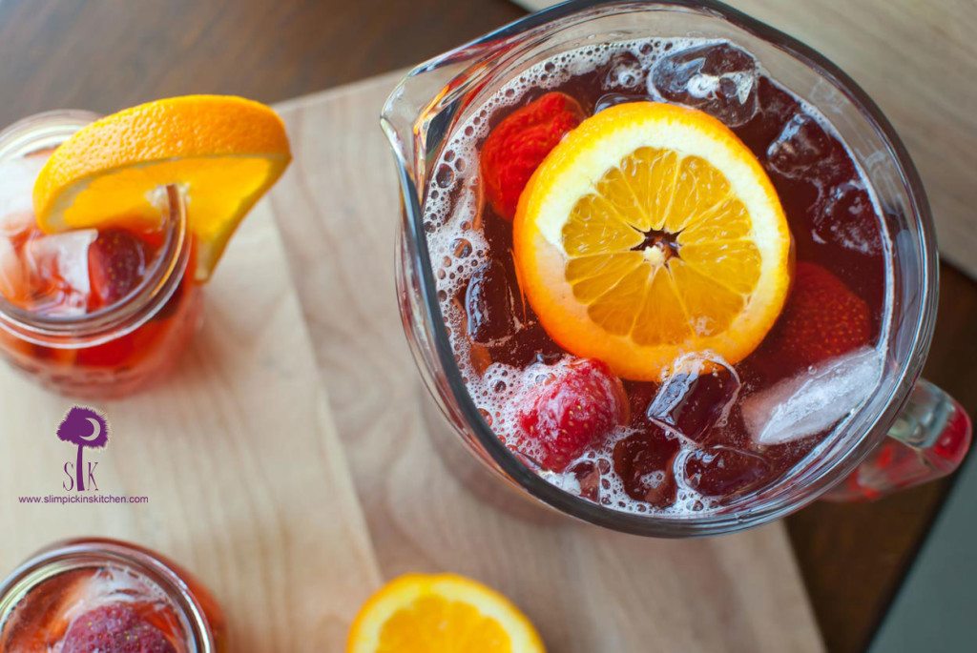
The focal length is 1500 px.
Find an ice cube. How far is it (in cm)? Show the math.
Position in the image: (813, 398)
Edge pixels: (747, 431), (883, 361)
Span in pixels = √((883 − 747)² + (431 − 361)²) = 153 px
Actual span ≈ 4.1 cm
Depth = focal length × actual span / span in pixels = 1500 × 4.1 / 153 = 40.2 cm
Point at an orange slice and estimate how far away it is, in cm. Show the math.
Position in the image: (652, 240)
Edge pixels: (530, 179), (782, 304)
Span in pixels = √((782 − 530)² + (304 − 179)²) = 281 px
Actual span ≈ 7.4 cm
Depth = focal length × actual span / span in pixels = 1500 × 7.4 / 281 = 39.5 cm
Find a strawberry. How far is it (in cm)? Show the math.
Position in the image: (524, 148)
Edge pixels: (487, 198), (563, 93)
Span in pixels = √((563 − 487)² + (198 − 93)²) = 130 px
Actual span ≈ 3.5 cm
Depth = focal length × actual span / span in pixels = 1500 × 3.5 / 130 = 40.4 cm
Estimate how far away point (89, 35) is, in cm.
51.4
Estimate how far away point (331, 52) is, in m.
0.52
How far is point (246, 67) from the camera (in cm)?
51.6
